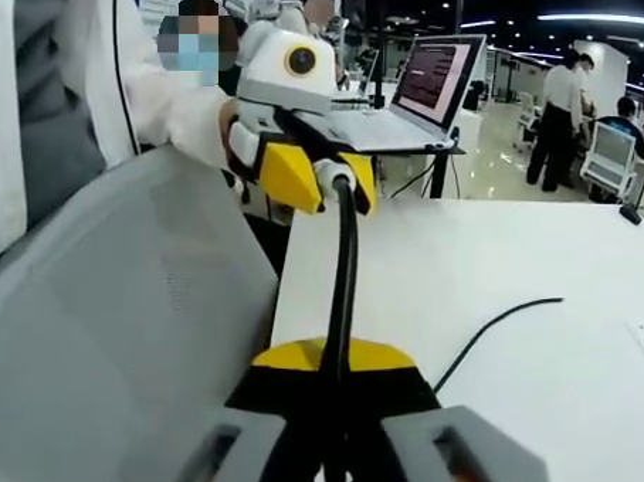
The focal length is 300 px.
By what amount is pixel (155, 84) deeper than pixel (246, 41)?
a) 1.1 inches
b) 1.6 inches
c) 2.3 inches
c) 2.3 inches
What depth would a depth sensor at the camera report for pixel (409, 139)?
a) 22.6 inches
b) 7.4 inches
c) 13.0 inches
a) 22.6 inches
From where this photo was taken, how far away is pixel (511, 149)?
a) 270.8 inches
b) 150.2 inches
b) 150.2 inches
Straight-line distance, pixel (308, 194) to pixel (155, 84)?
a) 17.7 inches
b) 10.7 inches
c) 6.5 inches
b) 10.7 inches
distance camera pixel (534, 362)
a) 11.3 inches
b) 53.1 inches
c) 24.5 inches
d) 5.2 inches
a) 11.3 inches
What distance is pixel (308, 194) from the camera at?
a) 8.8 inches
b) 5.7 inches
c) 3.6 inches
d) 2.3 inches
b) 5.7 inches
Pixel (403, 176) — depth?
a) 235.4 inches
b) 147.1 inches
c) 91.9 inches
c) 91.9 inches
